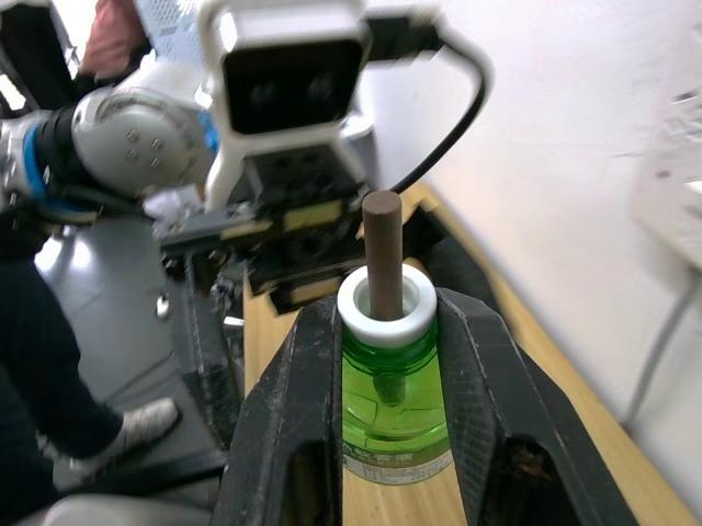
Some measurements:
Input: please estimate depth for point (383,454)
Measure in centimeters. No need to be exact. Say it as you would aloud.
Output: ten centimetres
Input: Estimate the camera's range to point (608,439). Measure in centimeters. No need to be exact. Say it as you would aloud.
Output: thirty-two centimetres
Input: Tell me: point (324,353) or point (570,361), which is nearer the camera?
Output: point (324,353)
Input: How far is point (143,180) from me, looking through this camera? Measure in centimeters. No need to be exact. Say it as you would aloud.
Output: twenty-three centimetres
